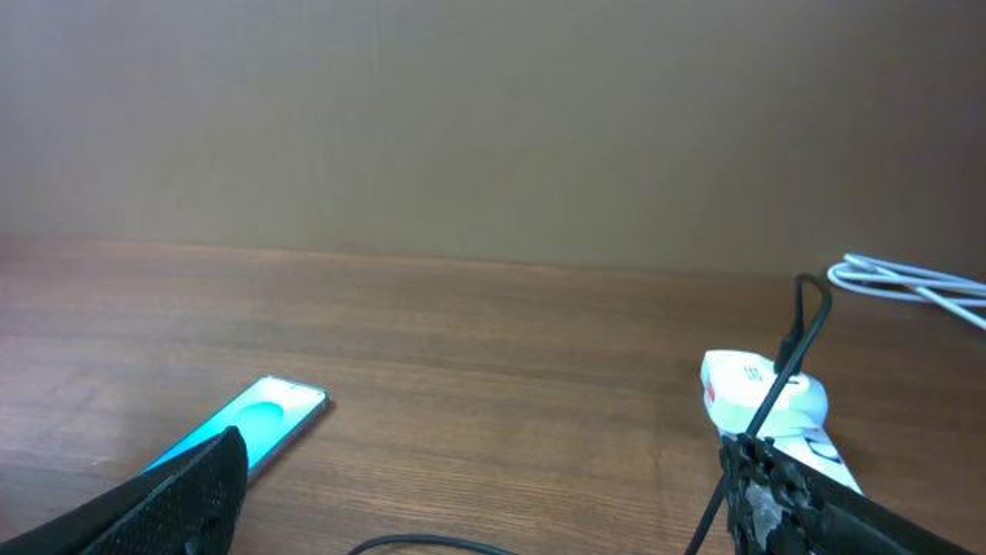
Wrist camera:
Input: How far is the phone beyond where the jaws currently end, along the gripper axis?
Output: 23 cm
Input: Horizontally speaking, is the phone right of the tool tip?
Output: no
